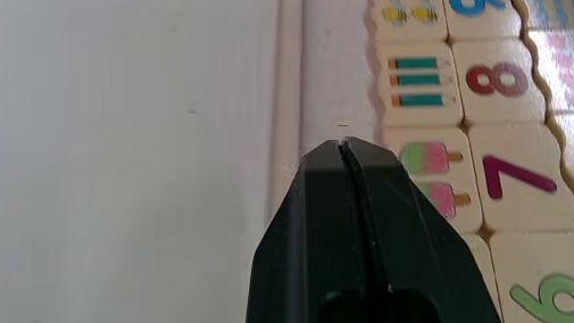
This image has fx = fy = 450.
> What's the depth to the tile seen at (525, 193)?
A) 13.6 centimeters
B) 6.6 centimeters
A
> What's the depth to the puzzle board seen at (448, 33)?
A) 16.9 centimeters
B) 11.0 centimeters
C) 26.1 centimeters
A
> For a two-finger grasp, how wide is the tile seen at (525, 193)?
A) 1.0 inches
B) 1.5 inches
A
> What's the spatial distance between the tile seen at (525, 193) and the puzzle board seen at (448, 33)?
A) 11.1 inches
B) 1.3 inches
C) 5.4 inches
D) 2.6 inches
D
